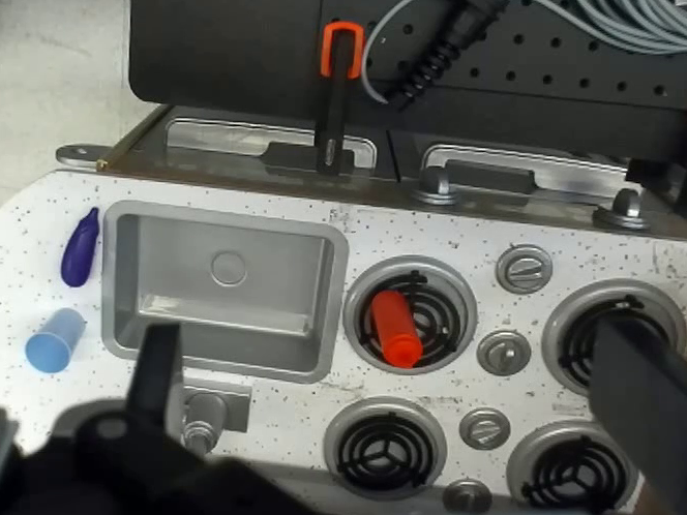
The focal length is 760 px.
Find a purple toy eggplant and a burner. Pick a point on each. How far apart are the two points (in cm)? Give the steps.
Purple toy eggplant: pixel (80, 250), depth ≈ 77.6 cm
Burner: pixel (383, 442), depth ≈ 81.6 cm
Gap across the image ≈ 37.7 cm
Depth gap = 81.6 - 77.6 = 4.0 cm
Total distance = √(gap across the image² + depth gap²) = √(37.7² + 4.0²) = 37.9 cm
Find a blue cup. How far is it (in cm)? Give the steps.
Location: (52, 343)
Edge pixels: (34, 367), (82, 317)
Size in pixels = √((82 - 34)² + (367 - 317)²) = 69 px
Real size ≈ 7.4 cm
Depth = focal length × real size / size in pixels = 760 × 7.4 / 69 = 81.5 cm
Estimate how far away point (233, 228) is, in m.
0.834
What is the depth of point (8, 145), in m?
1.349
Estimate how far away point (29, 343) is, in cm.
77.5
